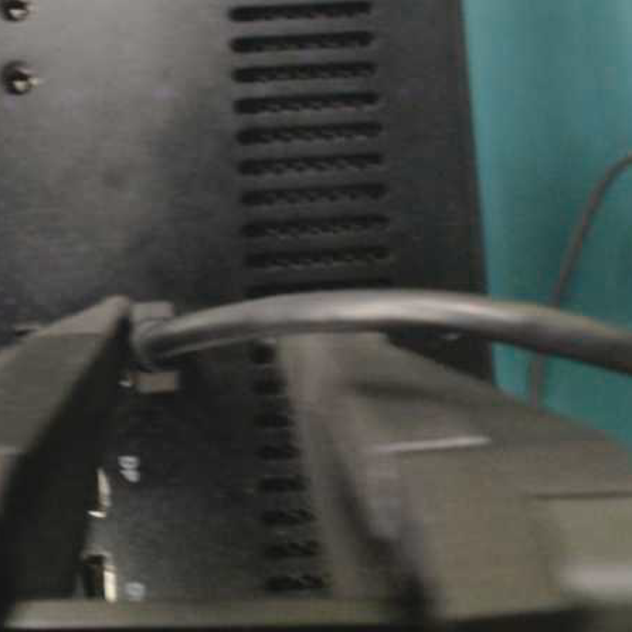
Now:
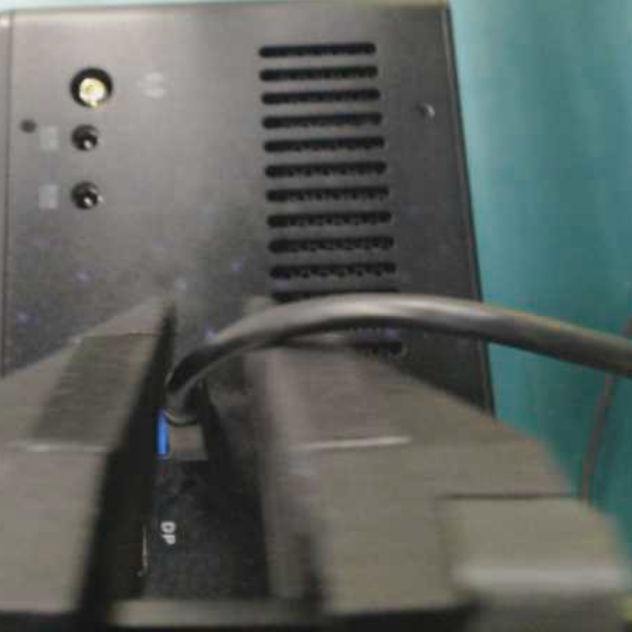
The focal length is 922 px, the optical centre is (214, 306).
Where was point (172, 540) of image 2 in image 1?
[134, 477]
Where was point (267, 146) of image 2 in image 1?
[232, 14]
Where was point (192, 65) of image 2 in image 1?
out of view
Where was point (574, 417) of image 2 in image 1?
[546, 286]
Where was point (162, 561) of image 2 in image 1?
[123, 499]
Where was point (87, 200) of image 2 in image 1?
[18, 84]
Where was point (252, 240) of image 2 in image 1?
[217, 129]
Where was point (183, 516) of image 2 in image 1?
[145, 449]
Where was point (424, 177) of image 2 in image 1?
[416, 51]
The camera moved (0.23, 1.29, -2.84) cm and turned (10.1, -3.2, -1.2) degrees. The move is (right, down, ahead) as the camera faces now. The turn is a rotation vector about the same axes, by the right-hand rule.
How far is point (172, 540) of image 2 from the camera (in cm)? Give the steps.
Same point in image 1: (134, 477)
Lens distortion: small
Corrected for the turn = (134, 477) rotated by (-10.1, 3.2, 1.2) degrees = (178, 650)
Disparity in y = 650 − 540 = 110 px
Pixels from centre = 650 − 306 = 344 px
Depth = (focal length × move down − pixels from centre × move ahead) ÷ disparity = (922 × 1.29 − 344 × (-2.84)) ÷ 110 = (1189.38 − (-976.96)) ÷ 110 = 2166.34 ÷ 110 = 19.7 cm
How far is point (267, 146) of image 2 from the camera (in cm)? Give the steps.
Same point in image 1: (232, 14)
Lens distortion: small
Corrected for the turn = (232, 14) rotated by (-10.1, 3.2, 1.2) degrees = (286, 185)
Disparity in y = 185 − 146 = 39 px
Pixels from centre = 185 − 306 = -121 px
Depth = (focal length × move down − pixels from centre × move ahead) ÷ disparity = (922 × 1.29 − (-121) × (-2.84)) ÷ 39 = (1189.38 − 343.64) ÷ 39 = 845.74 ÷ 39 = 21.7 cm
